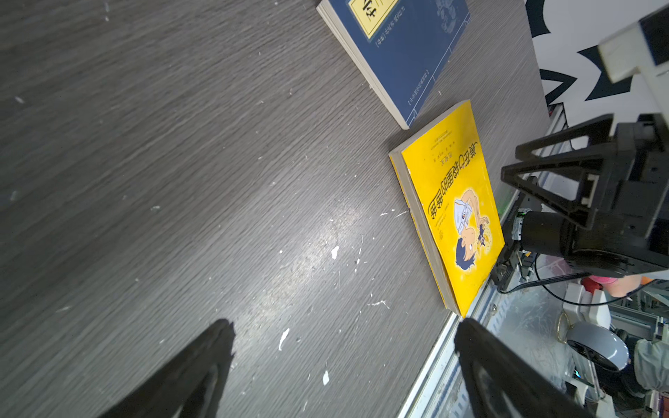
Horizontal centring check: should the yellow cartoon book move left or right, with the camera held still?
left
The spot occupied by the blue cover at (x=409, y=47) is where the yellow cartoon book at (x=437, y=160) needs to end up; what move in the camera's left/right, up/down and forward/back directions gets it there?
1.4 in left, 4.1 in up, 0.8 in back
